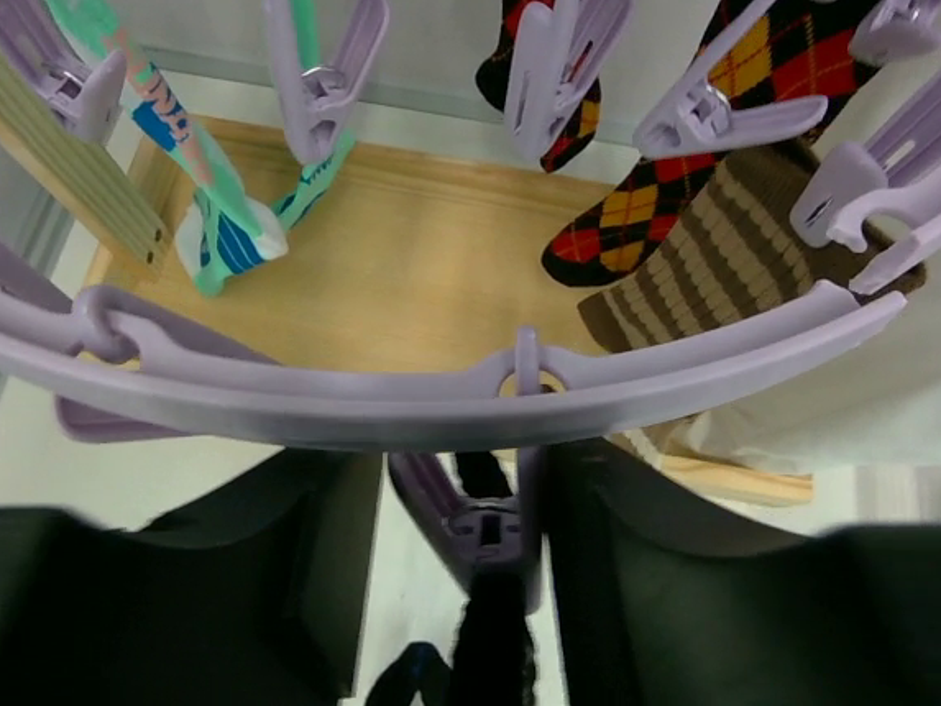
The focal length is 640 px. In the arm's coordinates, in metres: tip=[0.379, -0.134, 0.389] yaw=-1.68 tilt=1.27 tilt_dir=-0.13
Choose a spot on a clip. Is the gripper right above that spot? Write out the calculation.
Clip: at (485, 531)
Going straight down, the gripper lands at: (429, 530)
Offset right in the image ≈ 0.005 m
Offset up in the image ≈ -0.031 m
Image right, in the arm's axes = (cos(yaw), sin(yaw)) = (cos(-1.68), sin(-1.68)) = (-0.109, -0.994)
Image up, in the arm's axes = (-sin(yaw), cos(yaw)) = (0.994, -0.109)
Move = offset right × image right + offset up × image up = 0.005 × (-0.109, -0.994) + (-0.031) × (0.994, -0.109) = (-0.031, -0.002) m
Target = tip + move = (0.379, -0.134) + (-0.031, -0.002) = (0.348, -0.136) m
Distance to move = √((-0.031)² + (-0.002)²) = 0.031 m
Lined up (within 0.02 m)? 0.031 ≥ 0.02, so no
